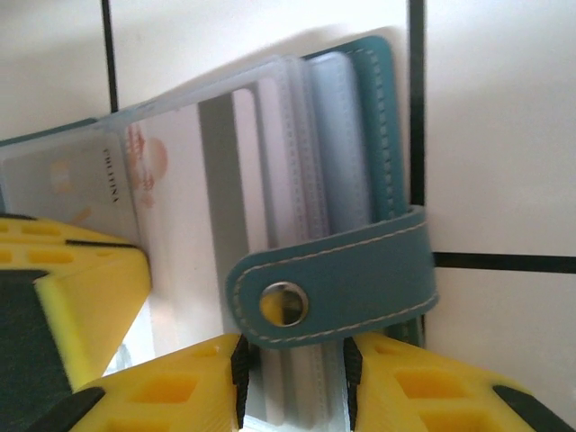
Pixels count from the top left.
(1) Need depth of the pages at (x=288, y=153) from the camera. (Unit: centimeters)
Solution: The depth is 8.5 cm.
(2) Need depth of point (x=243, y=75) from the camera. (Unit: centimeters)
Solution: The depth is 8.9 cm.
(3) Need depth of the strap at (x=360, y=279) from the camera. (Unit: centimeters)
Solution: The depth is 7.5 cm.
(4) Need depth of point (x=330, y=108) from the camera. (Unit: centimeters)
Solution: The depth is 8.5 cm.
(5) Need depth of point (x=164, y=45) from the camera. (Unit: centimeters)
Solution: The depth is 11.2 cm.
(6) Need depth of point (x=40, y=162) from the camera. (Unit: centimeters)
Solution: The depth is 13.2 cm.
